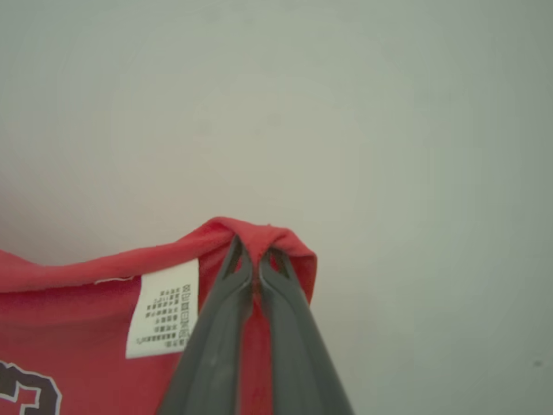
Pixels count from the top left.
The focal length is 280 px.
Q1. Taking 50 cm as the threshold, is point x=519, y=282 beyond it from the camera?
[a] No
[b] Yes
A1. [a] No

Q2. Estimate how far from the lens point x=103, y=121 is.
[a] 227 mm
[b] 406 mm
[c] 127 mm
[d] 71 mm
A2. [a] 227 mm

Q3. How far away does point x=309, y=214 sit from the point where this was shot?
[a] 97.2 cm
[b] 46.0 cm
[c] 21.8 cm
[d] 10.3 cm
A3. [c] 21.8 cm

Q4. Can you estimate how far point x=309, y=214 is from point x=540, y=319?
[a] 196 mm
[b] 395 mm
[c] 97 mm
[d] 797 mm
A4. [a] 196 mm

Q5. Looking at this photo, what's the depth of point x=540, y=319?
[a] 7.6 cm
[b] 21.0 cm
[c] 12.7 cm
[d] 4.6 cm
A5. [b] 21.0 cm

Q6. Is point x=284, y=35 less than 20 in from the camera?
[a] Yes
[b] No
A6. [a] Yes

